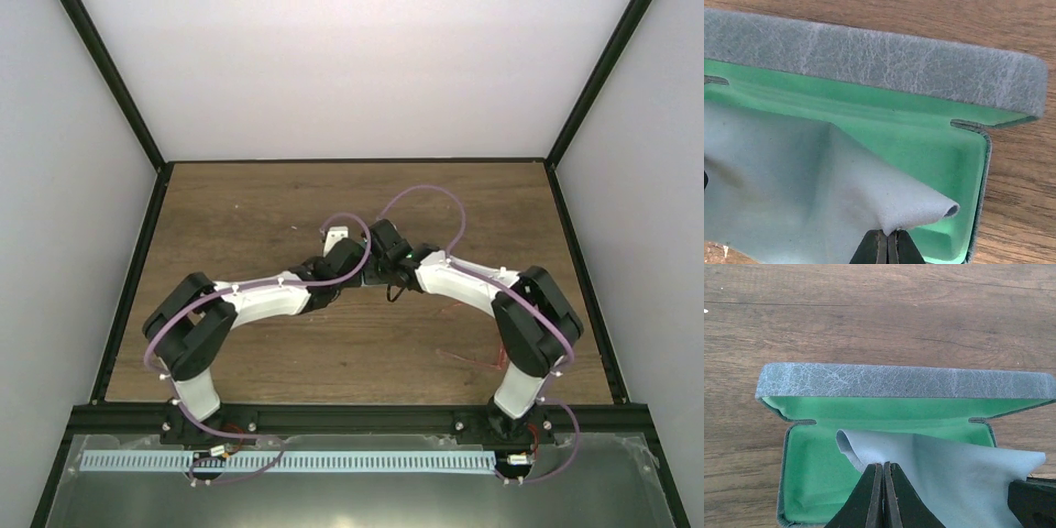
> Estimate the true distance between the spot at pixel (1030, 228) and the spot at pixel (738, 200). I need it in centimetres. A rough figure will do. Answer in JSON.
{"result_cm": 13}
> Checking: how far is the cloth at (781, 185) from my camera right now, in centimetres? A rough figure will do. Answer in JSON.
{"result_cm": 12}
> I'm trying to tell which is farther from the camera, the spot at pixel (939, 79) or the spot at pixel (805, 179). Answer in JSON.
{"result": "spot at pixel (805, 179)"}
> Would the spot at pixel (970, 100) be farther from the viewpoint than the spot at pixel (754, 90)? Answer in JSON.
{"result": false}
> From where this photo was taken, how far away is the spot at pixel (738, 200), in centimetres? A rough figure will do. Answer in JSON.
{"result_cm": 11}
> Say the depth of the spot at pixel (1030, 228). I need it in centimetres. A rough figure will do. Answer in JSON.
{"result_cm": 15}
